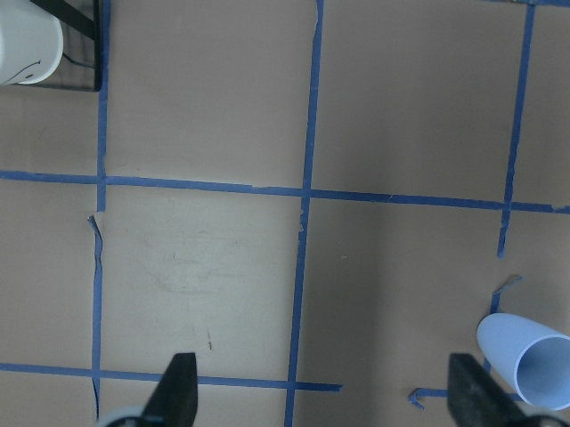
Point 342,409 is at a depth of 0.52 m.
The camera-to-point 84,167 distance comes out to 0.48 m.
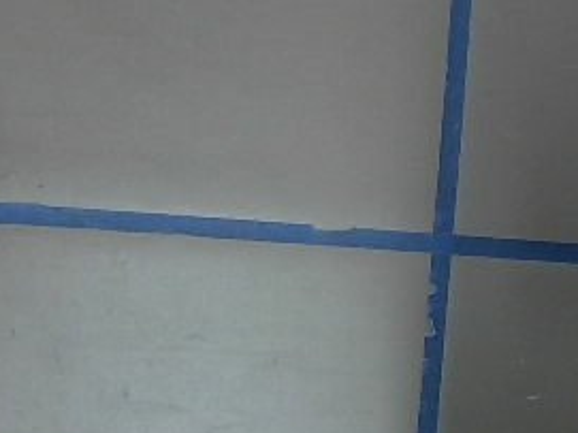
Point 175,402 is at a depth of 0.50 m.
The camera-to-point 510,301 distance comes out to 0.48 m.
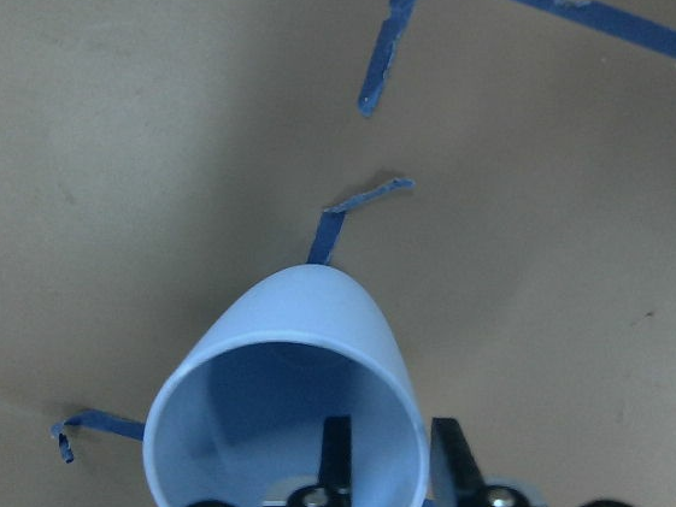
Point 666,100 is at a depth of 0.23 m.
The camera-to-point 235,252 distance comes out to 0.25 m.
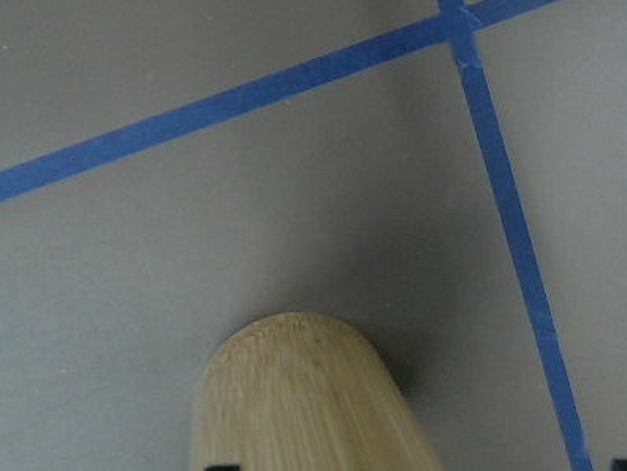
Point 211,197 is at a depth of 0.28 m.
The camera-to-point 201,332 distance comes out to 0.29 m.
